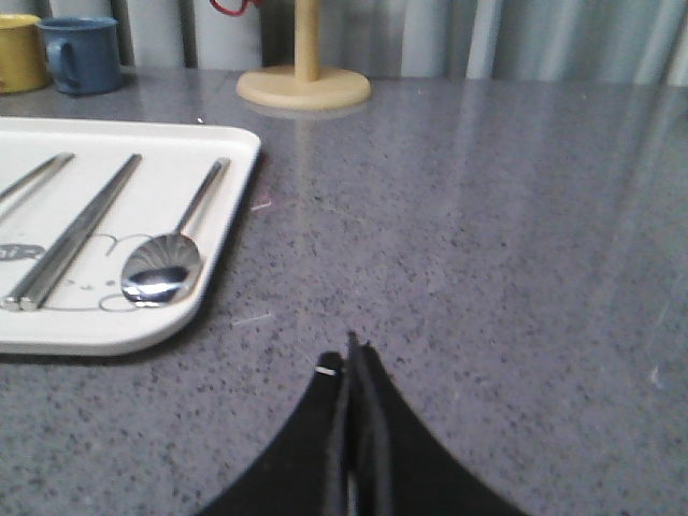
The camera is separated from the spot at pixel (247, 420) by 7.8 inches.
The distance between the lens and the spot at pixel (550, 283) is 11.1 inches.
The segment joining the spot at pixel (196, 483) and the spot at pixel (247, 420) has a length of 1.1 inches.
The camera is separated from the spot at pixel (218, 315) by 9.8 inches.
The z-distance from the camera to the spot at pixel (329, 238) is 12.3 inches.
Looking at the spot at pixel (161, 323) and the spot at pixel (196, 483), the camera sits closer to the spot at pixel (196, 483).
